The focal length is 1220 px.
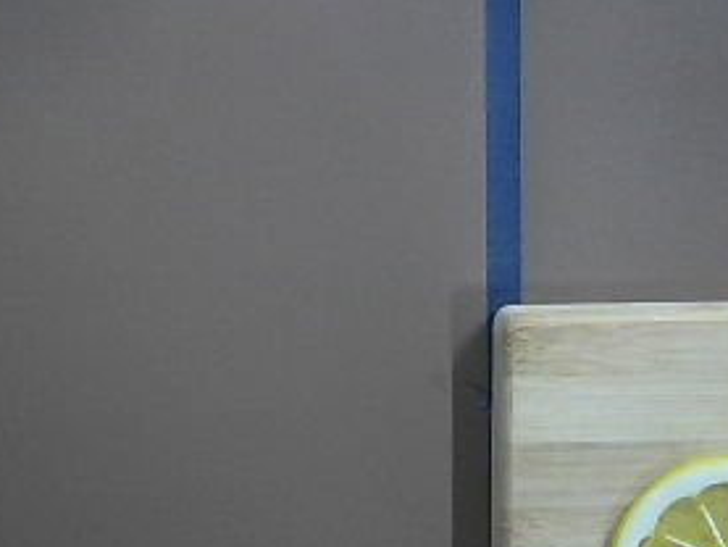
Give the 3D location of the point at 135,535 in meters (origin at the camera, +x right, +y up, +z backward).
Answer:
(-0.065, -0.074, -0.345)

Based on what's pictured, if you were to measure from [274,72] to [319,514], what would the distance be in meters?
0.125

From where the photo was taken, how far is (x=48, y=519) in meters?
0.342

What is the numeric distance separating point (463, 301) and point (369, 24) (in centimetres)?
8.1

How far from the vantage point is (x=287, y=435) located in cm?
34.5

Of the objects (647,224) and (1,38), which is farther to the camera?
(647,224)

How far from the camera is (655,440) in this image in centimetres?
34.0

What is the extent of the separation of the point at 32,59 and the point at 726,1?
191mm

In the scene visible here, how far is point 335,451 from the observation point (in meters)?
0.347

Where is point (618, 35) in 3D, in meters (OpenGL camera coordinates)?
(0.070, 0.066, -0.341)

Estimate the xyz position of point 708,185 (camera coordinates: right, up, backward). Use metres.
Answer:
(0.096, 0.025, -0.348)

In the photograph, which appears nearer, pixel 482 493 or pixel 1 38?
pixel 1 38

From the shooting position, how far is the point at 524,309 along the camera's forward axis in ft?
1.111

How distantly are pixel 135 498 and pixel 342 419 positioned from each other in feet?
0.206

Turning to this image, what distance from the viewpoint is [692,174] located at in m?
0.347

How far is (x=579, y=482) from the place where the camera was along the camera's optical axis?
1.115 ft

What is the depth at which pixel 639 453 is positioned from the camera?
34.0cm

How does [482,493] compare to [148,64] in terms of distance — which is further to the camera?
[482,493]

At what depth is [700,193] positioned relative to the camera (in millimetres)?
348

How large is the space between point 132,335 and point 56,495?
5.1 cm

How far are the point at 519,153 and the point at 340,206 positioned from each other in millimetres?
52
